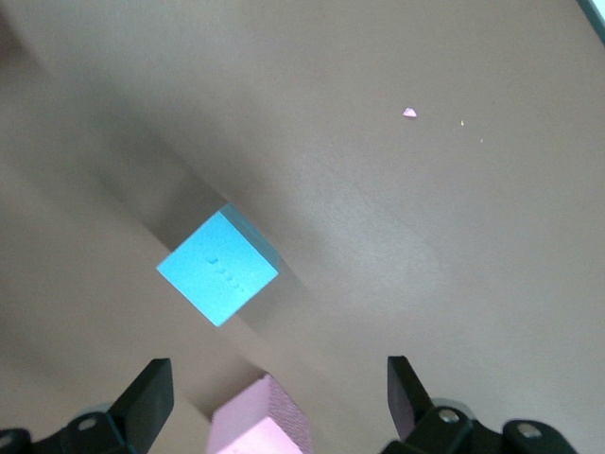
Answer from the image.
> Do you disagree or agree: the gripper isn't to the left of the light blue block seen at (225, 262) in the wrist camera image.
agree
> In a y-up frame laid over the photo, is the y component of the offset vector from the light blue block seen at (225, 262) toward the pink cube seen at (261, 421) negative or positive?
negative
